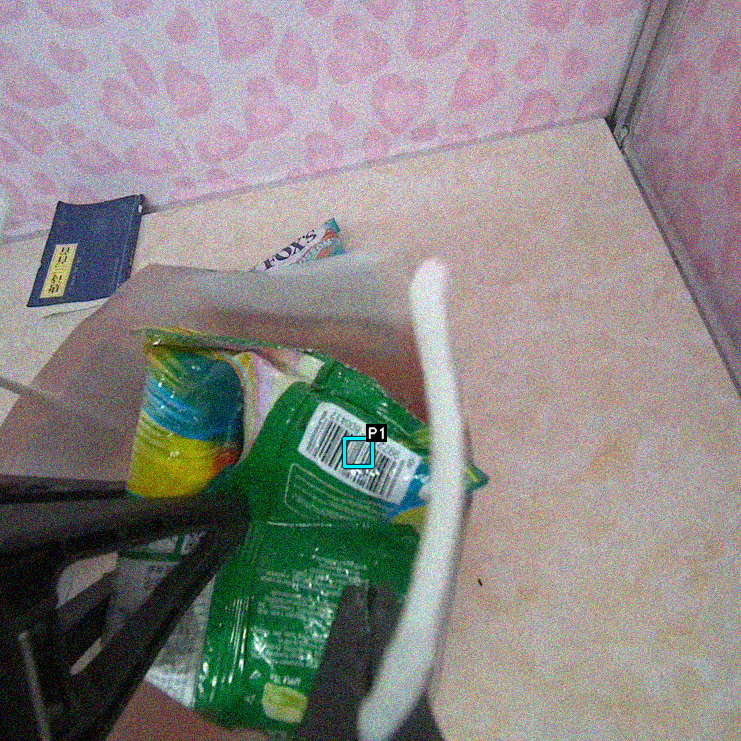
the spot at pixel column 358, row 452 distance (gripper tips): 4.4 cm.
